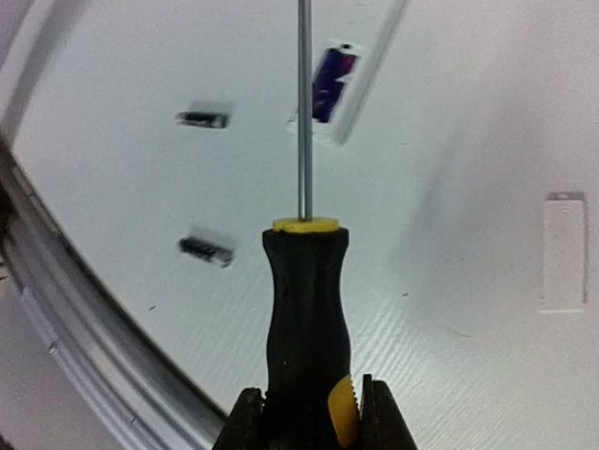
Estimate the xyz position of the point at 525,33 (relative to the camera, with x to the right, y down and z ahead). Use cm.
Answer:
(14.1, -11.8, 18.5)

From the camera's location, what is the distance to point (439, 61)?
0.21 metres

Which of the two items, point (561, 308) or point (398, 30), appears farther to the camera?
point (398, 30)

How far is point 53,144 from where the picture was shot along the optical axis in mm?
409

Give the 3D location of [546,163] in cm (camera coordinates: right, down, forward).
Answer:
(14.0, -3.4, 18.1)

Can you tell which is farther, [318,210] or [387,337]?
[318,210]

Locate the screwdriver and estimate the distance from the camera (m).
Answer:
(306, 310), 0.078 m

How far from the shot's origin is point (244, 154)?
270mm

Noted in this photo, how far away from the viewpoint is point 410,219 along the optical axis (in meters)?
0.22

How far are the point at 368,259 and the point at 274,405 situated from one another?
15.7cm

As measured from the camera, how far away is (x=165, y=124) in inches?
12.23

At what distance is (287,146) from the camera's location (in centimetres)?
25.5

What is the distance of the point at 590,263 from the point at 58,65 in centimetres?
61.8

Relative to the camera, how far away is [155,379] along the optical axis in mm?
291

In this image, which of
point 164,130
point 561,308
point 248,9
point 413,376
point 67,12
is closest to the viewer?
point 561,308

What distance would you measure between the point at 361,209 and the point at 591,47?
0.18 meters

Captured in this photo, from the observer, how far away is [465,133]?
0.20 meters

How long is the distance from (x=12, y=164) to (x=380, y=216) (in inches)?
21.36
